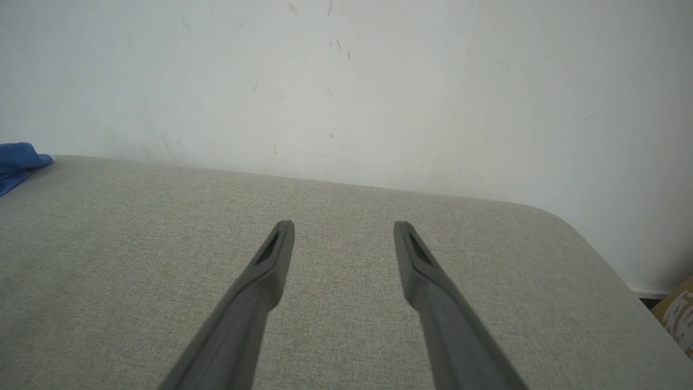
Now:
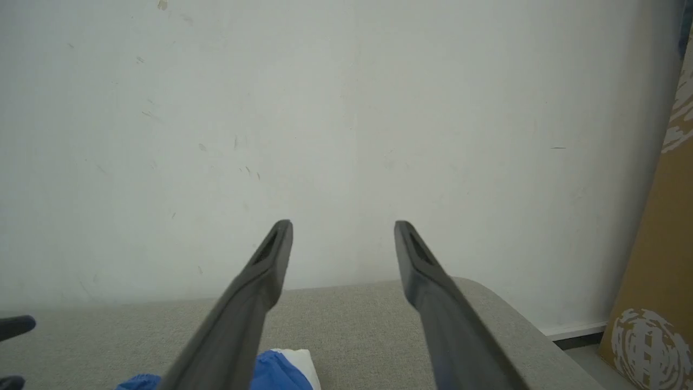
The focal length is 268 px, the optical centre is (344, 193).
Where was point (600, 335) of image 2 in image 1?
[655, 301]
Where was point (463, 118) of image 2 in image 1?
[620, 20]
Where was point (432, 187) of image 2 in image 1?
[546, 104]
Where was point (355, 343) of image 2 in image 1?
[436, 245]
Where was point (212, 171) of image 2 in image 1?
[300, 44]
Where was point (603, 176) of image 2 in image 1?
out of view
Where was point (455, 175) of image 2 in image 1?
[580, 94]
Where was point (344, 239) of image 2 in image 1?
[424, 146]
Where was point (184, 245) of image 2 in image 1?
[263, 123]
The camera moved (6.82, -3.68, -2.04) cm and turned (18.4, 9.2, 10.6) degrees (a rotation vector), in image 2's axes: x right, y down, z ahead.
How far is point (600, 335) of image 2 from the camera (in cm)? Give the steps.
Match in image 1: (655, 301)
Lens distortion: too large to triangulate
Depth ≈ 70.3 cm
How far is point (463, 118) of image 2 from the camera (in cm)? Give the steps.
Match in image 1: (620, 20)
Lens distortion: too large to triangulate
Depth ≈ 52.0 cm
